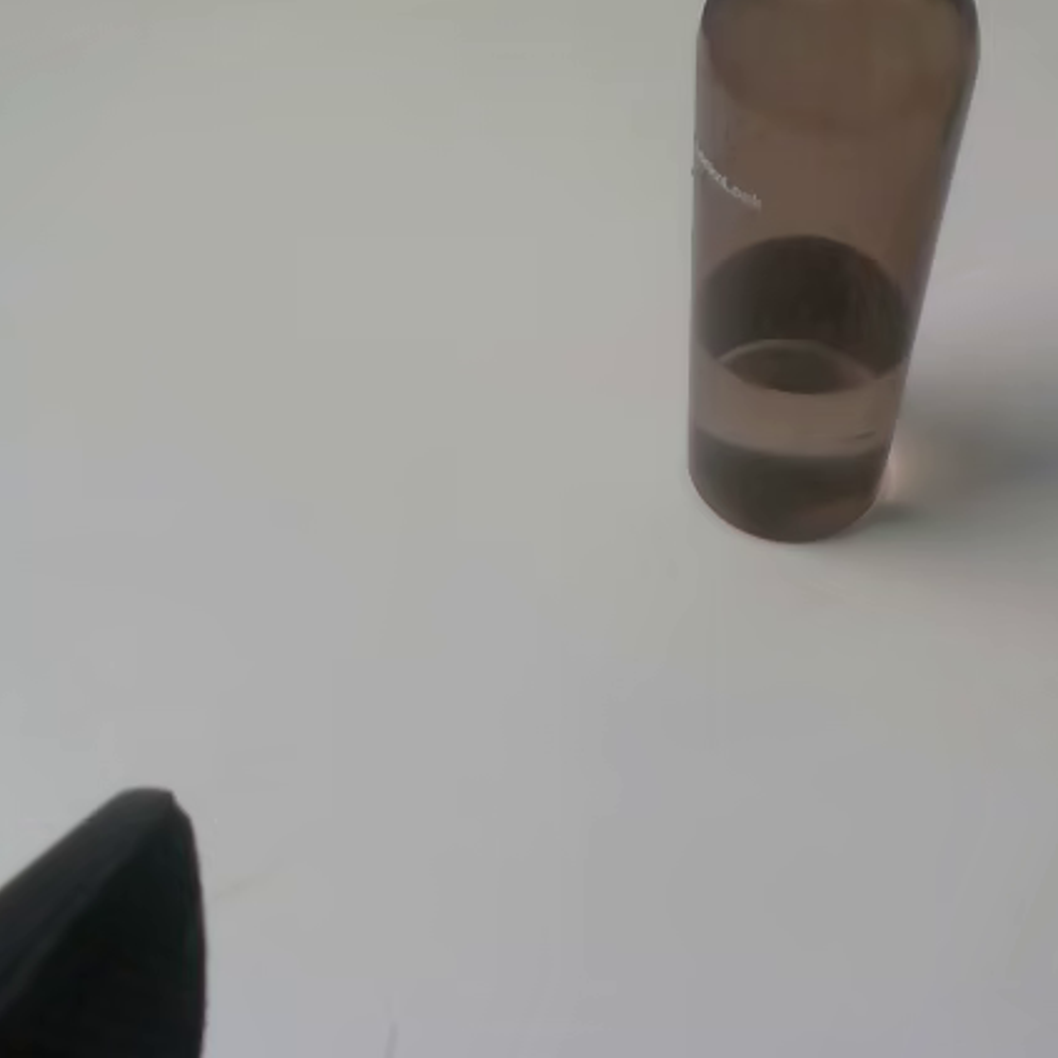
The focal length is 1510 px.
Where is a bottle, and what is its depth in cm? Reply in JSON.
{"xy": [842, 16], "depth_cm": 32.7}
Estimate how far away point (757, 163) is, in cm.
35.5
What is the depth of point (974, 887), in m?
0.387
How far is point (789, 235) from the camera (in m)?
0.368
